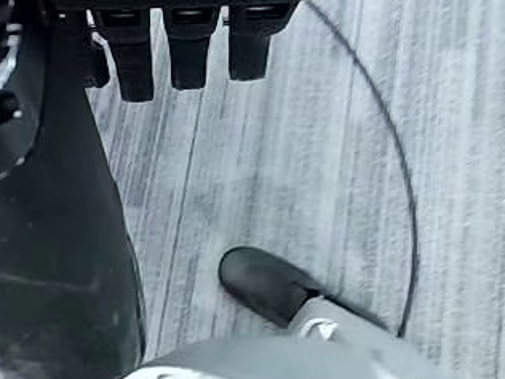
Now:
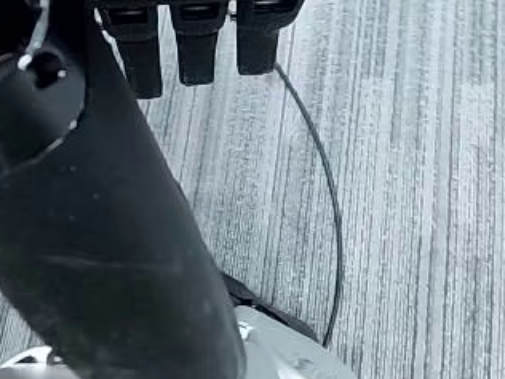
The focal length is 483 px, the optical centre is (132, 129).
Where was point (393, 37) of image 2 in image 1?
[477, 5]
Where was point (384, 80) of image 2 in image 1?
[466, 52]
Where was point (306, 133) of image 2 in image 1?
[376, 112]
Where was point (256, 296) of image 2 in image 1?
[322, 286]
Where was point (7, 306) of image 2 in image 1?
hidden
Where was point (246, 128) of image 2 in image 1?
[310, 108]
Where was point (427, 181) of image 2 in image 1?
out of view
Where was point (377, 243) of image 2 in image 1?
[458, 230]
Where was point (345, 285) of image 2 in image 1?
[421, 275]
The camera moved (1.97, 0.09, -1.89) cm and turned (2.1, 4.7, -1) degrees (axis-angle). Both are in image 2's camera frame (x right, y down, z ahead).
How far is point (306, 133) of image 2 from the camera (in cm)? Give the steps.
In image 1: (376, 112)
Lens distortion: small
Corrected for the turn = (376, 112) rotated by (-2.1, -4.7, 1) degrees = (328, 134)
Disparity in x = 328 − 306 = 22 px
Pixels from centre = 328 − 132 = 196 px
Depth = (focal length × move right − pixels from centre × move ahead) ÷ disparity = (483 × 1.97 − 196 × (-1.89)) ÷ 22 = (951.51 − (-370.44)) ÷ 22 = 1321.95 ÷ 22 = 60.1 cm
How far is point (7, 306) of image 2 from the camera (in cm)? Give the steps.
In image 1: hidden, so can't triangulate
Estimated depth ≈ 64.7 cm
